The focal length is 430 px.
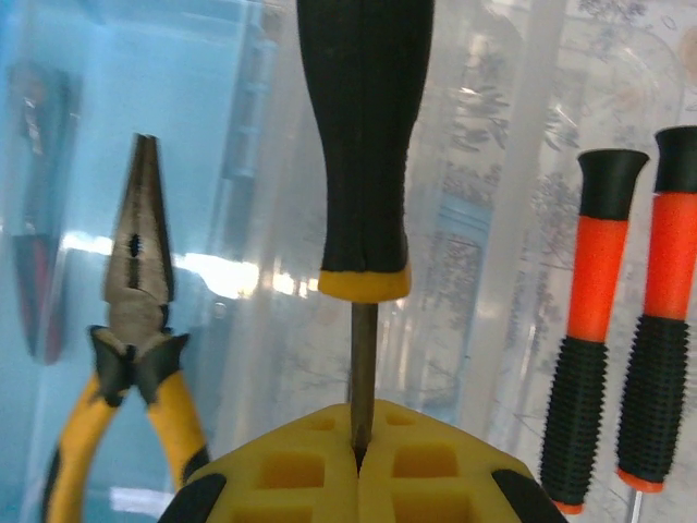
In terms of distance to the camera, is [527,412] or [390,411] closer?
[390,411]

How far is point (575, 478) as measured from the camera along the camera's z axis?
10.9 cm

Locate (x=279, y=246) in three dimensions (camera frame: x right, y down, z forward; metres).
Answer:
(-0.038, -0.008, 0.225)

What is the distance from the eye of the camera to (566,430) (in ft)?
0.358

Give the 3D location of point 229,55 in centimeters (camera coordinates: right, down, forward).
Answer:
(-6.3, -10.7, 21.9)

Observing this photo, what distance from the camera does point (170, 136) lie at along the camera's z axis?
8.66 inches

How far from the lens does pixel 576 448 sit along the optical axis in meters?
0.108

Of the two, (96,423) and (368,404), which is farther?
(96,423)

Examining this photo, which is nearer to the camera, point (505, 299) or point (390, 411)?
point (390, 411)

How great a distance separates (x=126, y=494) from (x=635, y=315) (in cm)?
29.2

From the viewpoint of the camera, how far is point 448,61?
0.728 feet

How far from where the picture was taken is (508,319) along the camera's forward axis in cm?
22.8

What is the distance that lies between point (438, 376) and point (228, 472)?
18.0 cm

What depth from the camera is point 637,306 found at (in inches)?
8.99

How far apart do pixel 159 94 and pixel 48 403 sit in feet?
0.569

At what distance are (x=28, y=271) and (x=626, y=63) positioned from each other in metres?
0.326

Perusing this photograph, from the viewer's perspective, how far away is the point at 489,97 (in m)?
0.223

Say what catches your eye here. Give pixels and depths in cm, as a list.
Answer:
- black-handled screwdriver [365,142]: 6.0 cm
- red-black screwdrivers [594,327]: 10.8 cm
